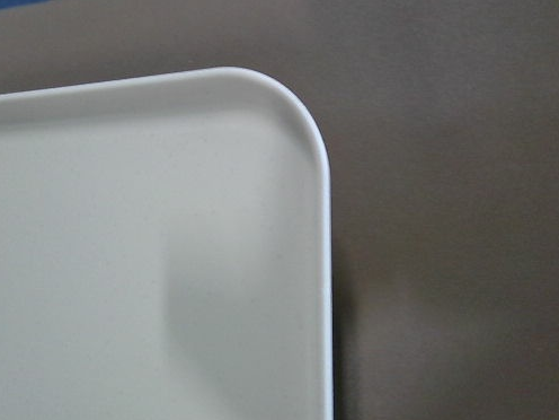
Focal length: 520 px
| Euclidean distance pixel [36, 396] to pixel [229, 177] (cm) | 13 |
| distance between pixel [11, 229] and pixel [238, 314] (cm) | 12 |
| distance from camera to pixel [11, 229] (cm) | 24 |
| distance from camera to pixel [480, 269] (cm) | 23 |
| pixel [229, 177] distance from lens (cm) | 22 |
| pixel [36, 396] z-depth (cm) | 23 |
